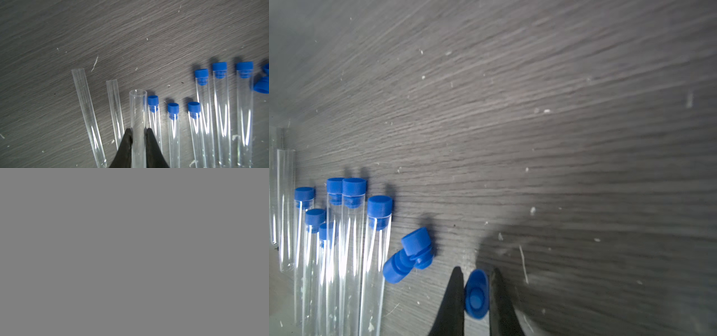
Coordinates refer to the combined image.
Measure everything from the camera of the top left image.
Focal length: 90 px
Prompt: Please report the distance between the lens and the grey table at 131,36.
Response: 0.135 m

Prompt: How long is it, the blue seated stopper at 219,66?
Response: 0.021 m

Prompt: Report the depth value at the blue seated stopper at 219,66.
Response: 0.127 m

